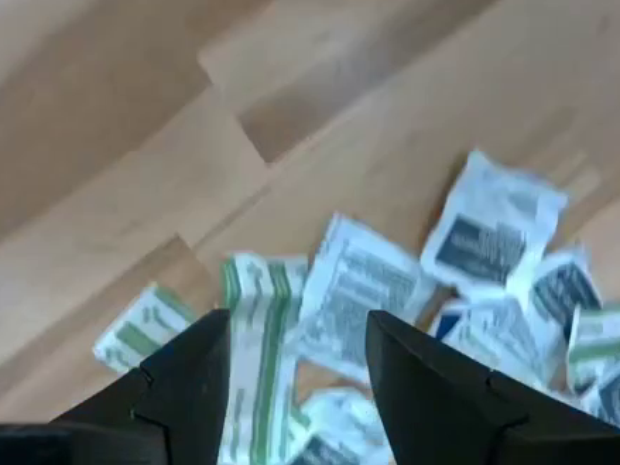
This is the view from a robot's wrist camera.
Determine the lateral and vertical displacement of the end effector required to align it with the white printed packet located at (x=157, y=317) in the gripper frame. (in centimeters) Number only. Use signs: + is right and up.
-4.6, -2.4
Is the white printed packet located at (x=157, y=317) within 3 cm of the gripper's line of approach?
Nope.
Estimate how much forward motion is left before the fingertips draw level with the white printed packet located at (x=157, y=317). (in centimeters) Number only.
5.1
